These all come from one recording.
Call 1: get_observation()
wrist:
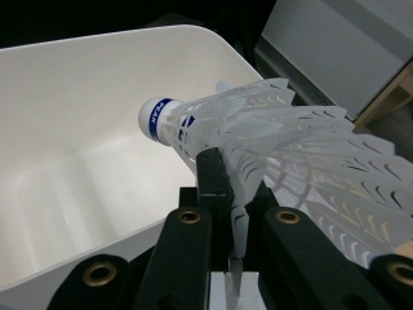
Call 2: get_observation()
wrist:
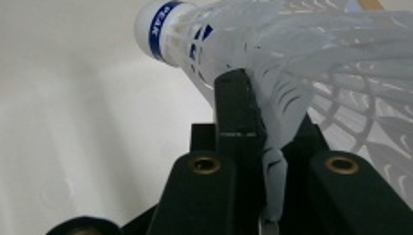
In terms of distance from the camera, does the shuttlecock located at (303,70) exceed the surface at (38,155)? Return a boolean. False
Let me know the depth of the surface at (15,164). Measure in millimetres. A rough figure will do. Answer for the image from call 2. 250
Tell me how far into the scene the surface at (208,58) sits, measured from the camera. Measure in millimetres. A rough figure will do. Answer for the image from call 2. 112
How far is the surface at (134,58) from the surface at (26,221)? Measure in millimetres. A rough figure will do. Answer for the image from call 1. 198
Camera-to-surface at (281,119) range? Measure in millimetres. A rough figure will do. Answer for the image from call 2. 87
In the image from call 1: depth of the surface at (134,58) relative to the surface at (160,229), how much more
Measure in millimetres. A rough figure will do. 115
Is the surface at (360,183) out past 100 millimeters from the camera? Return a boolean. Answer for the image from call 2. False
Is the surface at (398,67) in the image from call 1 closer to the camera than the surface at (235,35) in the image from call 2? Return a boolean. False
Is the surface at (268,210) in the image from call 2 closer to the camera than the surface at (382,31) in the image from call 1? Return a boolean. True
